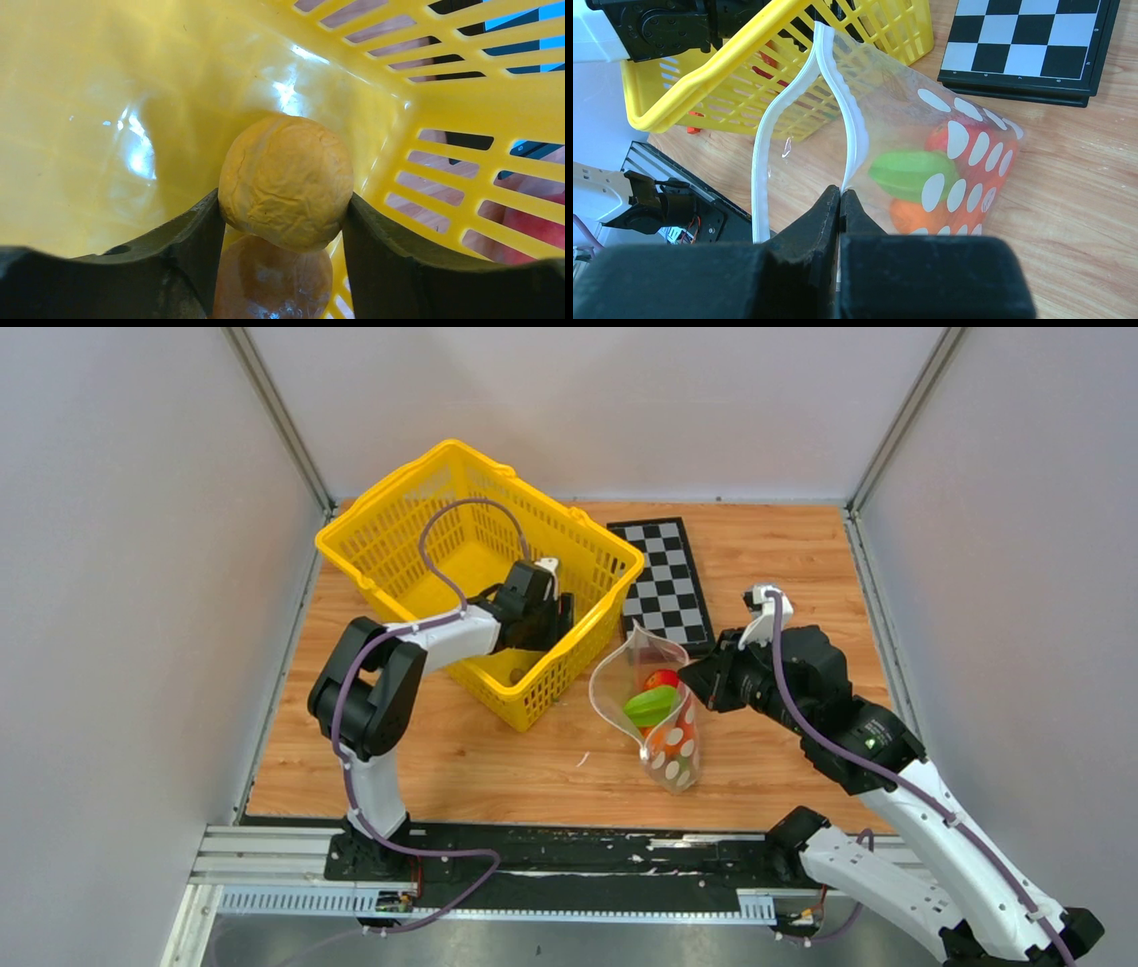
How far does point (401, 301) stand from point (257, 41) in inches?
4.92

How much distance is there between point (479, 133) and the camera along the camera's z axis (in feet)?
0.444

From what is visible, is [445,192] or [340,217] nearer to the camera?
[340,217]

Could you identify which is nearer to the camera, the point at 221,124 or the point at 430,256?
the point at 430,256

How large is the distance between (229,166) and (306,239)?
4.3 centimetres

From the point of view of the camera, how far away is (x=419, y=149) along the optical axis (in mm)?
163

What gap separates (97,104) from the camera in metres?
0.128

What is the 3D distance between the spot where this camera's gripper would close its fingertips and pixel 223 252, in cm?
4.9

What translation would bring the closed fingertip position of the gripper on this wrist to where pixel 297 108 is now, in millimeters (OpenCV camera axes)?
(6, -47, 6)

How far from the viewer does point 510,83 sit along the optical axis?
0.116 metres

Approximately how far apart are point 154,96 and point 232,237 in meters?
0.085

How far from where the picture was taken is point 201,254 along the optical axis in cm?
10.2

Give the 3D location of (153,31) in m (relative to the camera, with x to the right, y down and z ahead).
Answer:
(-0.060, -0.058, 0.127)

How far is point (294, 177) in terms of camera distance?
4.35 inches

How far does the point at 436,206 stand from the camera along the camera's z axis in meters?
0.142

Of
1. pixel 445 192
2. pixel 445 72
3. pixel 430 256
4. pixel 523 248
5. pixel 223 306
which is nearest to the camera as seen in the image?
pixel 430 256

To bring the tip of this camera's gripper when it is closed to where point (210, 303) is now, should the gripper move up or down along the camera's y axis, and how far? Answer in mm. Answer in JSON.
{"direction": "down", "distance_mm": 40}

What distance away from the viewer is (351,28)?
127 mm

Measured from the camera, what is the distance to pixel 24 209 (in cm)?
12.9

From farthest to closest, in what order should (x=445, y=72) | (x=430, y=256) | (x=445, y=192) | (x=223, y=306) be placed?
(x=445, y=192) > (x=223, y=306) > (x=445, y=72) > (x=430, y=256)

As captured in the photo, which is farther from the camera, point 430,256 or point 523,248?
point 523,248

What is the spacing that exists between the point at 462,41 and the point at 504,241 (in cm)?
8.0

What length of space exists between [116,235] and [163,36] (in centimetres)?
9.9

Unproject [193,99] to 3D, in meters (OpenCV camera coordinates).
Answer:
(-0.046, -0.030, 0.139)

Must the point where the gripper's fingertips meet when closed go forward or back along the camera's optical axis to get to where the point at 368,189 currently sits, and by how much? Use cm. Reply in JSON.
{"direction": "forward", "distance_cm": 3.0}

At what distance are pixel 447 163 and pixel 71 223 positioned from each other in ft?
0.751

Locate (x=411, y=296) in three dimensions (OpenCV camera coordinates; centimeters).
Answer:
(2.9, 3.2, 6.8)
